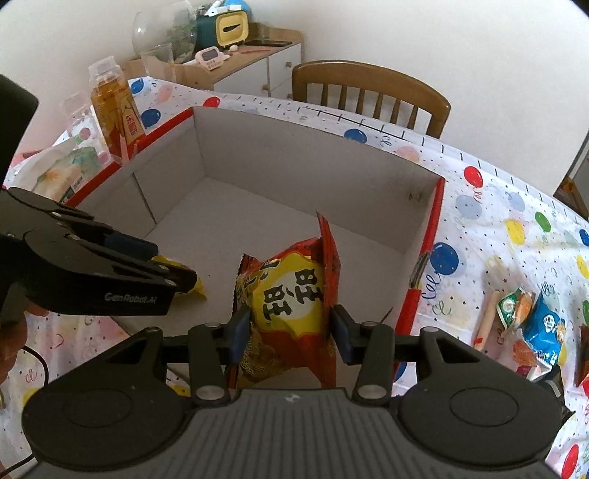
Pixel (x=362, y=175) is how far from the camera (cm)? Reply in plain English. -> I'd say 23.5cm.
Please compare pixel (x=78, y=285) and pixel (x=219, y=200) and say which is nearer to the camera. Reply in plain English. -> Pixel (x=78, y=285) is in front.
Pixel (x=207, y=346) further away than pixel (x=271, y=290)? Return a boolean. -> False
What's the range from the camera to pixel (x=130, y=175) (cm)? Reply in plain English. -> Somewhere near 23.4cm.
